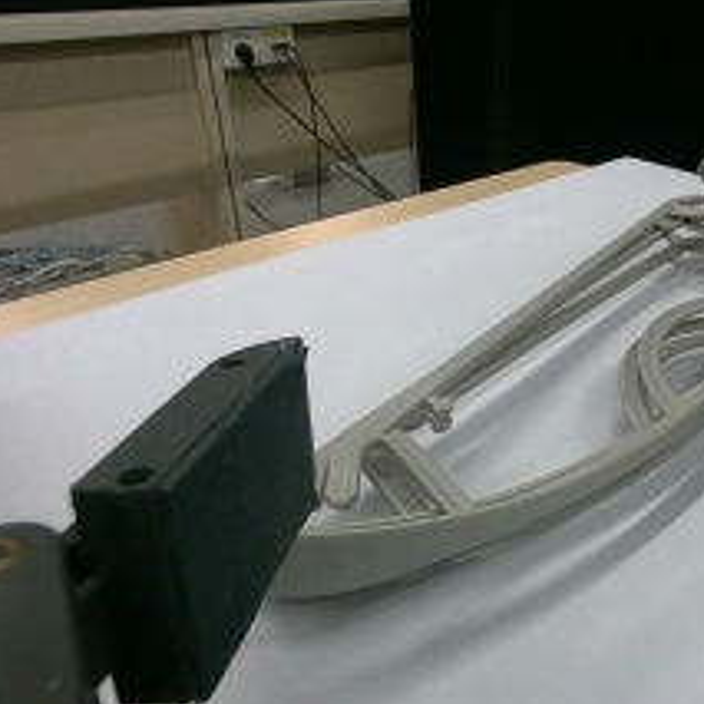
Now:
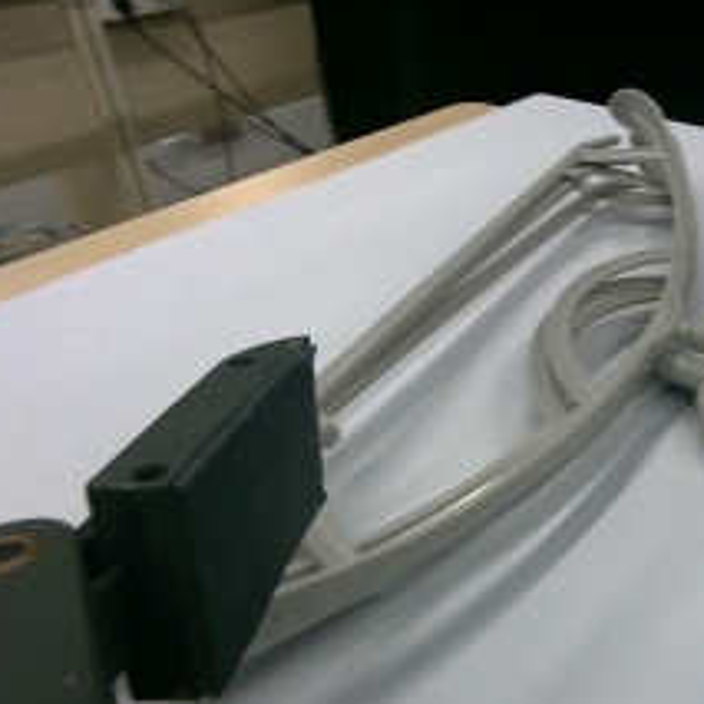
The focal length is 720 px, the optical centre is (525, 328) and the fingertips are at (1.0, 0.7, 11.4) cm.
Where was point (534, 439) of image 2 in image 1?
[622, 441]
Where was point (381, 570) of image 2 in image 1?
[496, 522]
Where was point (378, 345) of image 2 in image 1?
[483, 354]
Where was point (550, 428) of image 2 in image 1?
[637, 432]
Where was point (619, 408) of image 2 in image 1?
[699, 427]
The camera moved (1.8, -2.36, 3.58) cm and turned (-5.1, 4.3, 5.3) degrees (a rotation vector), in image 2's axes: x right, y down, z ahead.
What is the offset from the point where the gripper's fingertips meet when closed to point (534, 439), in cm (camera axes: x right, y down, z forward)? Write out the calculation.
Same point in image 1: (622, 441)
Lens distortion: small
Without the rotation = (622, 441) rotated by (5.1, -4.3, -5.3) degrees = (574, 369)
Shift in y = 369 - 439 = -70 px
Pixels from centre = 369 - 328 = 41 px
Depth = (focal length · move down - pixels from centre · move ahead) / shift = (720 · (-2.36) - 41 · 3.58) / (-70) = (-1699.2 - 146.78) / (-70) = -1845.98 / (-70) = 26.4 cm
Right of the camera = (x - centre x) · depth / focal length = (534 - 525) · 26.4 / 720 = 0.3 cm
Down from the camera = (y - centre y) · depth / focal length = (439 - 328) · 26.4 / 720 = 4.1 cm
From the fingertips = (right, down, depth) - fingertips = (0.3, 4.1, 26.4) - (1.0, 0.7, 11.4) = (-0.7, 3.4, 15.0) cm
Would closing now pinch that exact spot? no
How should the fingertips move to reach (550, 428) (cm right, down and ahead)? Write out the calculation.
Same point in image 1: (637, 432)
Lens distortion: small
Without the rotation = (637, 432) rotated by (5.1, -4.3, -5.3) degrees = (588, 359)
Shift in y = 359 - 428 = -69 px
Pixels from centre = 359 - 328 = 31 px
Depth = (focal length · move down - pixels from centre · move ahead) / shift = (720 · (-2.36) - 31 · 3.58) / (-69) = (-1699.2 - 110.98) / (-69) = -1810.18 / (-69) = 26.2 cm
Right of the camera = (x - centre x) · depth / focal length = (550 - 525) · 26.2 / 720 = 0.9 cm
Down from the camera = (y - centre y) · depth / focal length = (428 - 328) · 26.2 / 720 = 3.6 cm
From the fingertips = (right, down, depth) - fingertips = (0.9, 3.6, 26.2) - (1.0, 0.7, 11.4) = (-0.1, 2.9, 14.8) cm
Would closing now pinch that exact spot? no
